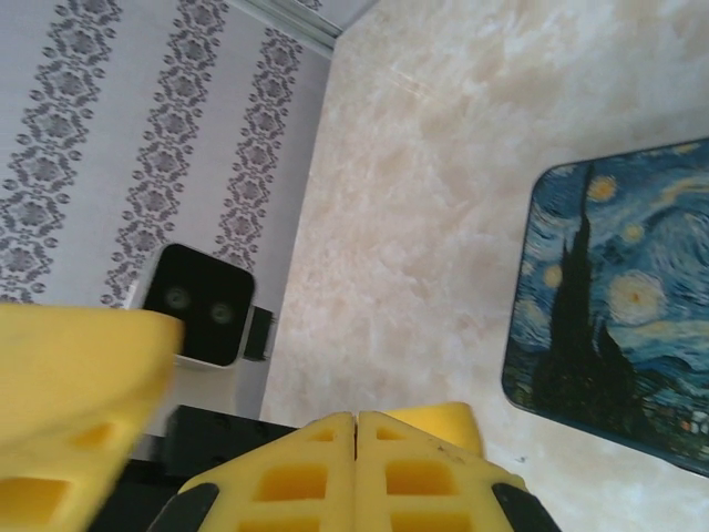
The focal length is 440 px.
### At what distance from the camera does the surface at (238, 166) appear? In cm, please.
69.5 centimeters

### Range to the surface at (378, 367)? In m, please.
0.439 meters

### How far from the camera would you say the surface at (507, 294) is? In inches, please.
13.0 inches

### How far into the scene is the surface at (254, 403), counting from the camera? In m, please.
0.690 meters

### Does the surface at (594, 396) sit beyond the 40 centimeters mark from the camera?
No

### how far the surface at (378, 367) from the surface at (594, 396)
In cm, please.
26.6 centimeters

